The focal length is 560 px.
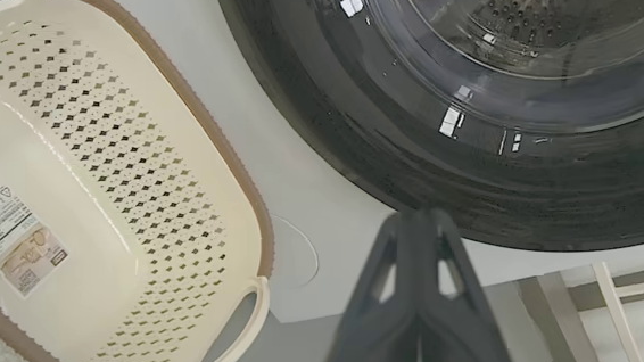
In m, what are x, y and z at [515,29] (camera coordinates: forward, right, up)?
(0.377, 0.139, 0.109)

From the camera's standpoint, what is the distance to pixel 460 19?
388 mm

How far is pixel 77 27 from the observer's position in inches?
17.45

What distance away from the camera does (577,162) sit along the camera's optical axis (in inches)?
14.76

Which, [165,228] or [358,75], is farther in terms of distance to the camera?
[165,228]

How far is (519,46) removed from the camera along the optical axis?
38.1cm

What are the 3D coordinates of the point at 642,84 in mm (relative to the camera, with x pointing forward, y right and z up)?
(352, 223, 66)

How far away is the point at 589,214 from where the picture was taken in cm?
38.5

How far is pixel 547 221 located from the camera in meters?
0.401

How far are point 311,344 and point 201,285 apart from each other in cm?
25.9

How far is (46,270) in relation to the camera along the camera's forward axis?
1.601ft

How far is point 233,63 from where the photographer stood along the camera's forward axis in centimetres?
46.3

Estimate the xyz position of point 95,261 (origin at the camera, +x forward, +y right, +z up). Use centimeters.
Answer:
(52.3, -18.9, -6.7)

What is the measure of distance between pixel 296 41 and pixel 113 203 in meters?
0.249

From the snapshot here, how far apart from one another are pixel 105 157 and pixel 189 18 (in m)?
0.151

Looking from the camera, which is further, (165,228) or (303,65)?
(165,228)

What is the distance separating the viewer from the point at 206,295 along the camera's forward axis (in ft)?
1.629

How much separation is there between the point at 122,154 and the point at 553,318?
1.387 m

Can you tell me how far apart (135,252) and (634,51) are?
455 millimetres

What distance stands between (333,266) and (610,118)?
0.309 meters
